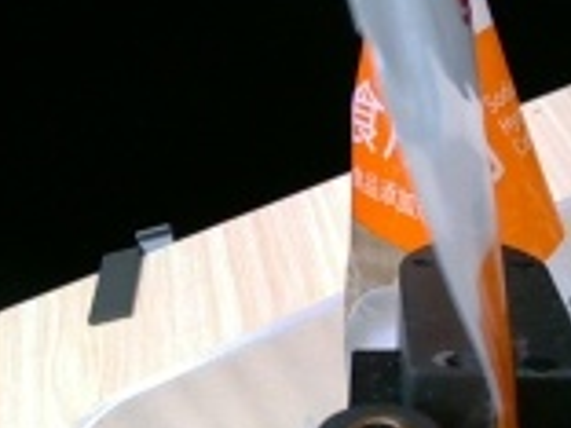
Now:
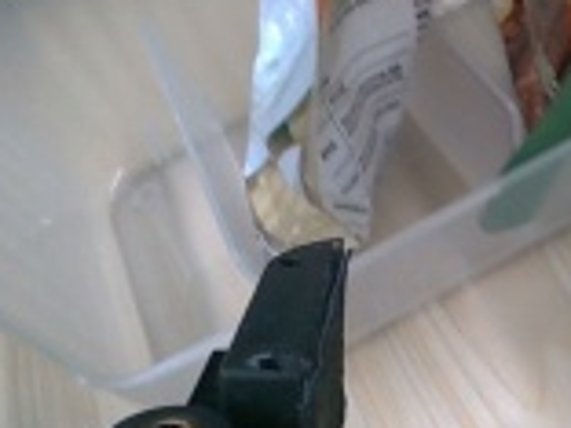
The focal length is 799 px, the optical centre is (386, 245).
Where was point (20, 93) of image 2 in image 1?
out of view
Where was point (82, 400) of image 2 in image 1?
out of view
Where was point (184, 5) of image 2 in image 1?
hidden
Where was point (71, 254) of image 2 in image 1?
out of view
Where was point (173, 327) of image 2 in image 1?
out of view
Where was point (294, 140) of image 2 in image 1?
out of view
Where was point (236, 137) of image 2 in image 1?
out of view
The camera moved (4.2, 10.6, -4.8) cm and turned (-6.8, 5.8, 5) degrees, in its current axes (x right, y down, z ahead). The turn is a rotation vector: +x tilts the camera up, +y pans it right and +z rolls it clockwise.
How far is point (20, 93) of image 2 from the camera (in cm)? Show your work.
Match in image 1: out of view, so can't triangulate
Depth by eye: about 28.1 cm
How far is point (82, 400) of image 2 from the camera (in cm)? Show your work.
Match in image 1: out of view, so can't triangulate
Depth by eye: about 27.7 cm
